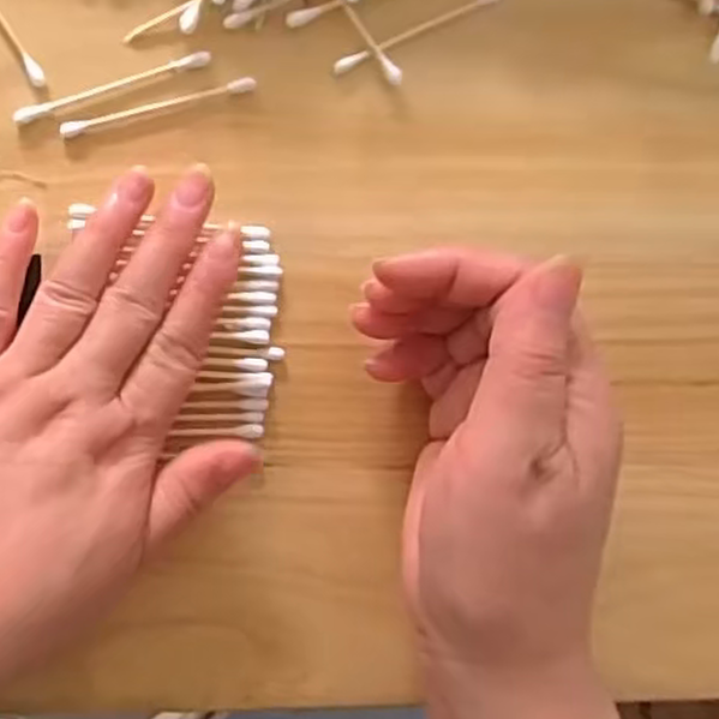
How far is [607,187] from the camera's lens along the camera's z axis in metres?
0.376

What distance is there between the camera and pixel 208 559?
32.8 cm

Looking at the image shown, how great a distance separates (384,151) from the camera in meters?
0.348

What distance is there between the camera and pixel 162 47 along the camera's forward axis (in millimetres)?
320

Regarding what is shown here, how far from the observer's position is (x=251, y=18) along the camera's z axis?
1.067 feet

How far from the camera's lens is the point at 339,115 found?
0.341 m

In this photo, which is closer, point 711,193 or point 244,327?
point 244,327

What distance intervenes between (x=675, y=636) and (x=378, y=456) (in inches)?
5.21

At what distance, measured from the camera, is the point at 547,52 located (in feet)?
1.210

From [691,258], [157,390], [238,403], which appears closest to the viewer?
[157,390]

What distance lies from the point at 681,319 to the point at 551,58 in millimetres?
112

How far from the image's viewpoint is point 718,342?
392mm

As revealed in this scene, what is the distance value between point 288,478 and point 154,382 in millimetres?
74

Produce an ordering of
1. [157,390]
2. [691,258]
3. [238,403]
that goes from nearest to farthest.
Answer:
[157,390], [238,403], [691,258]

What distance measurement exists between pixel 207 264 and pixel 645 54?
201 millimetres

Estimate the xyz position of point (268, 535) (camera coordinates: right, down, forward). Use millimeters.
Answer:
(-34, 63, 334)

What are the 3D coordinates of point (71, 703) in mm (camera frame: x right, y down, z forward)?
(-100, 119, 311)

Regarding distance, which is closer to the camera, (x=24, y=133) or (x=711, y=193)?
(x=24, y=133)

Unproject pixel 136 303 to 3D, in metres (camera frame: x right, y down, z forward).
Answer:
(-0.071, -0.018, 0.285)

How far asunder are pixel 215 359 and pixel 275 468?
0.045m

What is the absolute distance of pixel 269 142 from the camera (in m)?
0.333

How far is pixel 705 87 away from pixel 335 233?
6.22 inches
